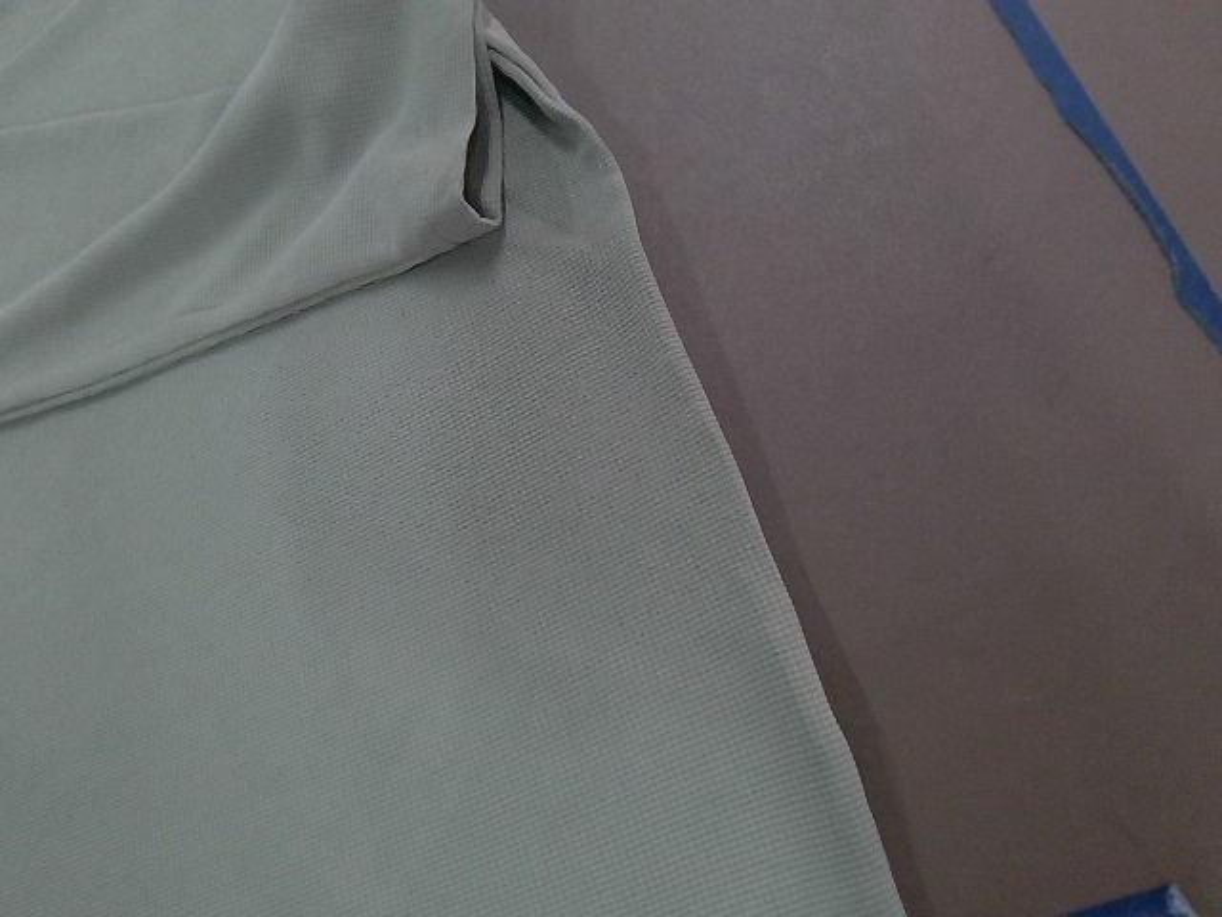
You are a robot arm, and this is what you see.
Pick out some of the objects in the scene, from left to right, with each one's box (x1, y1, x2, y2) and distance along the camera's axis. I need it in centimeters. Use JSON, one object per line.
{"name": "gray-green fabric shirt", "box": [0, 0, 901, 917], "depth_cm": 30.3}
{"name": "blue tape strip", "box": [991, 0, 1222, 350], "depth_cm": 26.9}

